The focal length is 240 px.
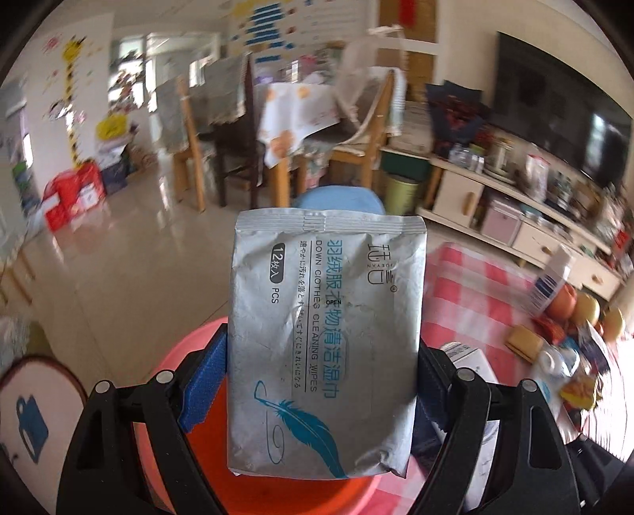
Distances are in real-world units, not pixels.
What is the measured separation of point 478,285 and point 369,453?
0.401 m

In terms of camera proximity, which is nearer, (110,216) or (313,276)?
(313,276)

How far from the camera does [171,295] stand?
3.000ft

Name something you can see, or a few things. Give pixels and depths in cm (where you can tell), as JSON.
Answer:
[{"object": "wipes packet", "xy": [325, 341], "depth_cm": 9.6}, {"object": "red basin", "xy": [210, 447]}]

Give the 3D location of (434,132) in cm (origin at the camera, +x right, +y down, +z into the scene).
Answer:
(69.4, -77.6, 119.9)

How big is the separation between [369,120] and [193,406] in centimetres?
127.3

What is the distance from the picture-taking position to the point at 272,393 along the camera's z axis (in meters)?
0.090

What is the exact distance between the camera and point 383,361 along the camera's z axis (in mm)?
91

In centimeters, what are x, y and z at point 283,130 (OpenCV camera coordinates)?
(-16.8, -63.1, 104.0)

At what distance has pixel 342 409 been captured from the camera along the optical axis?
85mm

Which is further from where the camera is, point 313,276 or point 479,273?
point 479,273

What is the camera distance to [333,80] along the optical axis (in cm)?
98.9

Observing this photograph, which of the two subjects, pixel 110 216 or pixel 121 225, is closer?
pixel 121 225

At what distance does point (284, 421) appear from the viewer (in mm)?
85

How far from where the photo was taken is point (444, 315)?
12.49 inches

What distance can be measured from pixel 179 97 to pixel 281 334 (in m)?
1.481

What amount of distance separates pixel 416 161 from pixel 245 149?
98.8 cm

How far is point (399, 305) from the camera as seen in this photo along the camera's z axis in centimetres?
9.8
